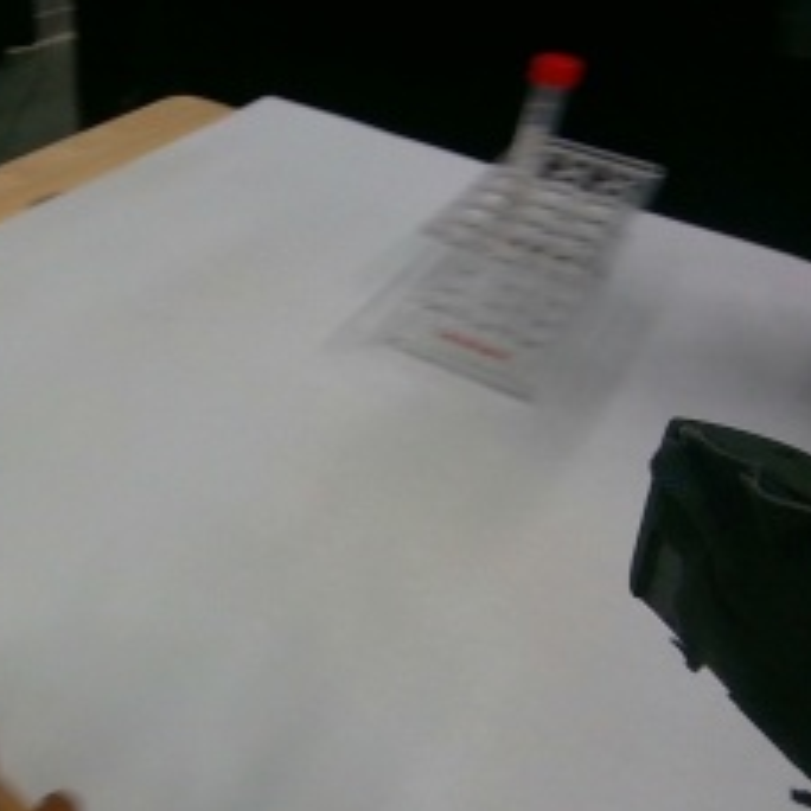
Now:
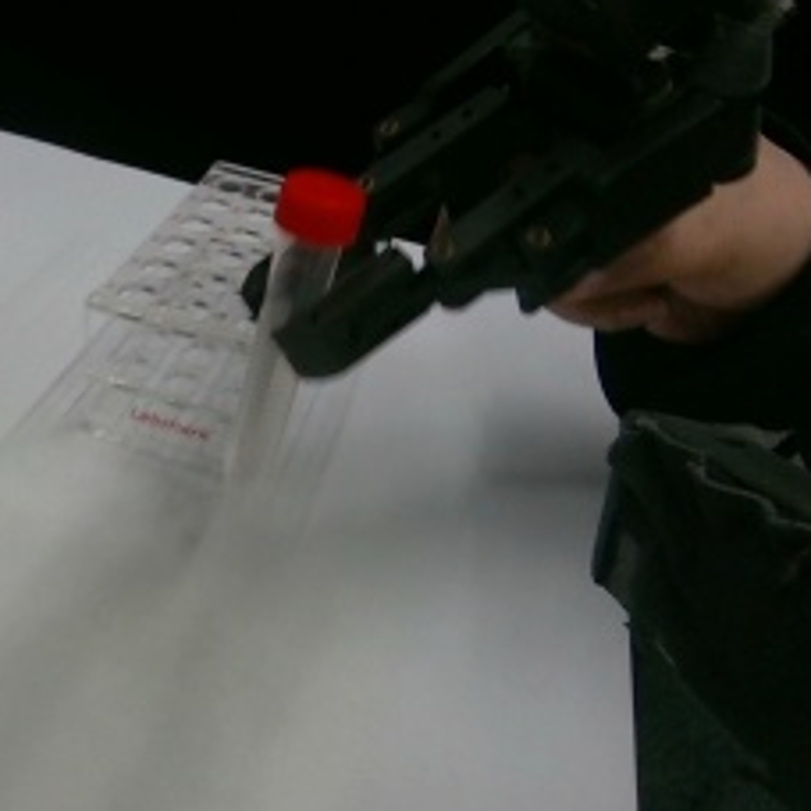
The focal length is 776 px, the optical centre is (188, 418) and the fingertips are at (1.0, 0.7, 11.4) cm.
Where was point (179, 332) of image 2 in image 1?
[496, 260]
